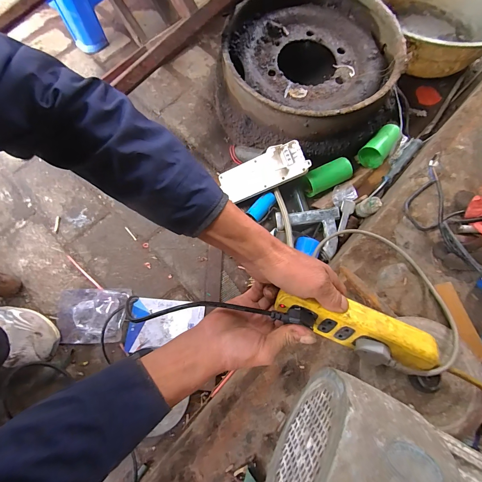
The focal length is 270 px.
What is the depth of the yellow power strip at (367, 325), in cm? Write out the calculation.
Opposite edges: (275, 298), (440, 354)
Physical size ~ 21.0 cm
Size in the image = sqrt((440 - 275)**2 + (354 - 298)**2) = 174 px
Distance from the camera = focal length * physical size / size in the image = 270 * 21.0 / 174 = 32.6 cm
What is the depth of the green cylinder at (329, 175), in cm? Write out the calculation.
Opposite edges: (305, 190), (353, 169)
Physical size ~ 12.1 cm
Size in the image = sqrt((353 - 305)**2 + (190 - 169)**2) = 52 px
Distance from the camera = focal length * physical size / size in the image = 270 * 12.1 / 52 = 62.8 cm
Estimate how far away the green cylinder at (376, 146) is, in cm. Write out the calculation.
Opposite edges: (399, 128), (361, 166)
Physical size ~ 12.8 cm
Size in the image = sqrt((399 - 361)**2 + (166 - 128)**2) = 54 px
Distance from the camera = focal length * physical size / size in the image = 270 * 12.8 / 54 = 64.0 cm
